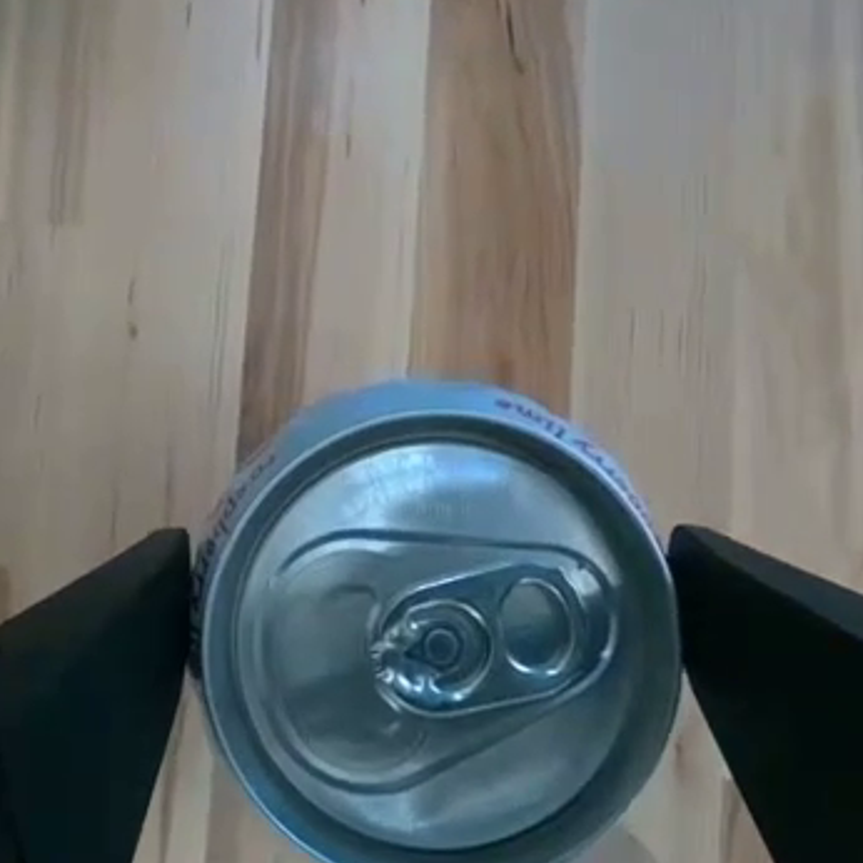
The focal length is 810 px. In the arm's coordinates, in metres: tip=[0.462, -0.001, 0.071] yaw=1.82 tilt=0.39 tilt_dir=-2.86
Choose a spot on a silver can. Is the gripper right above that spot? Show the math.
Silver can: at (432, 629)
Where the gripper would land: (443, 563)
Gap right in the picture: about -0.002 m
Gap up in the picture: about -0.006 m
Picture right, in the arm's axes = (cos(yaw), sin(yaw)) = (cos(1.82), sin(1.82)) = (-0.247, 0.969)
Picture up, in the arm's axes = (-sin(yaw), cos(yaw)) = (-0.969, -0.247)
Move = gap right * picture right + gap up * picture up = -0.002 * (-0.247, 0.969) + (-0.006) * (-0.969, -0.247) = (0.006, 0.000) m
Goal = tip + move = (0.462, -0.001) + (0.006, 0.000) = (0.468, -0.001) m
Distance to move = sqrt(0.006^2 + 0.000^2) = 0.006 m
Lined up (within 0.02 m)? 0.006 < 0.02, so yes
